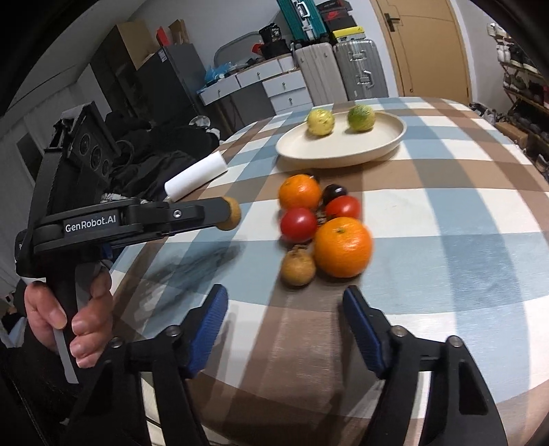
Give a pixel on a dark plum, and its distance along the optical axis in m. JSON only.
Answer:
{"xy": [333, 191], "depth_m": 0.180}

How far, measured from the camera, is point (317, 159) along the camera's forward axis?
22.2 cm

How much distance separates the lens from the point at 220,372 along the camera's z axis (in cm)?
11.9

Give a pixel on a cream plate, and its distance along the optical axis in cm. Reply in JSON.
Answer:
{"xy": [360, 154], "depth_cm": 20.2}

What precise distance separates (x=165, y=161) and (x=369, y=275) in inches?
28.78

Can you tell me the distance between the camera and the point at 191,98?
1613 mm

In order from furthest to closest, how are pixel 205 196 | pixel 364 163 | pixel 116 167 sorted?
pixel 116 167 → pixel 205 196 → pixel 364 163

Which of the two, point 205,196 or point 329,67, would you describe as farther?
point 329,67

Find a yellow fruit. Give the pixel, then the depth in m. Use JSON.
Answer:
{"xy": [320, 120], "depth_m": 0.300}

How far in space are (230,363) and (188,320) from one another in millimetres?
62

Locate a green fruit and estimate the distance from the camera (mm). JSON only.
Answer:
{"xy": [360, 117], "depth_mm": 273}

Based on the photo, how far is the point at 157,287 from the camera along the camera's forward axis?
0.206 metres

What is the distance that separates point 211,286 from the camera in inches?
7.07

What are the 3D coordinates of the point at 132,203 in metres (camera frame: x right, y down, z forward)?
(-0.084, -0.019, 0.094)

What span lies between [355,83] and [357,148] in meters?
1.567

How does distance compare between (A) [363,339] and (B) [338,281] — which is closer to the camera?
(A) [363,339]

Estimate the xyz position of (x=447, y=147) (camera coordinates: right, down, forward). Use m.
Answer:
(0.222, -0.123, 0.204)

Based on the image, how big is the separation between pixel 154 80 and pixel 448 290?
102.55 inches

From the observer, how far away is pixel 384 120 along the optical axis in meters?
0.275

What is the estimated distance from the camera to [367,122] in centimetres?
27.6

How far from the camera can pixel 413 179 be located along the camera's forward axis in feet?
0.603
